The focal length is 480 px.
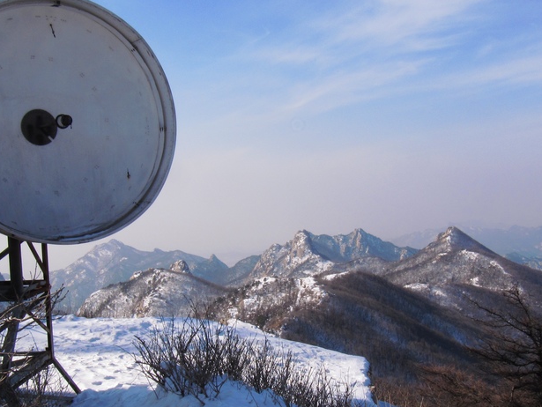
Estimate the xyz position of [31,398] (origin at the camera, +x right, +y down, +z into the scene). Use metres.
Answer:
(-2.39, 1.95, 4.73)

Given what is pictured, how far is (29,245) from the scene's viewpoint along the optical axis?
602 cm

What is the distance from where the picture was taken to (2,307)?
5611 millimetres

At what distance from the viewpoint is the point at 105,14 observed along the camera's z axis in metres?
4.71

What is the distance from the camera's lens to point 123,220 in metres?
4.99

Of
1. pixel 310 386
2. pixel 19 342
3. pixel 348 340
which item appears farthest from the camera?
pixel 348 340

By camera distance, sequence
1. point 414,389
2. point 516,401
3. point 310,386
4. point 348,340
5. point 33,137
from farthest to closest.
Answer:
1. point 348,340
2. point 414,389
3. point 516,401
4. point 310,386
5. point 33,137

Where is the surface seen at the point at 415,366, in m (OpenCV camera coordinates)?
(18.95, 21.42, 60.65)

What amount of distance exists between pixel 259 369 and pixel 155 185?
262 cm

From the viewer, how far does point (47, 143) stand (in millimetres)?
4707

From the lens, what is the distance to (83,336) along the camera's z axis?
10938 mm

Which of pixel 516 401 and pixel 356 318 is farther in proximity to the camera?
pixel 356 318

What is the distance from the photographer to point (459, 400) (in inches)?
905

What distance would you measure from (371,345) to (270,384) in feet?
217

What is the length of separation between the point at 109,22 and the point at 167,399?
3985mm

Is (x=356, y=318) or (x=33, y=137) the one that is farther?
(x=356, y=318)

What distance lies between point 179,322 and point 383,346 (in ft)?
202

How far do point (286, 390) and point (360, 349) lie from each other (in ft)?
209

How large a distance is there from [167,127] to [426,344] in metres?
77.0

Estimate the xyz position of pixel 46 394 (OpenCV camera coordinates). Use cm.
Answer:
(-267, 227, 562)

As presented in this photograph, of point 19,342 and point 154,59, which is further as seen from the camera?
point 19,342

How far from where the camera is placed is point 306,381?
19.5 feet

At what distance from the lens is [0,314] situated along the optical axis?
157 inches
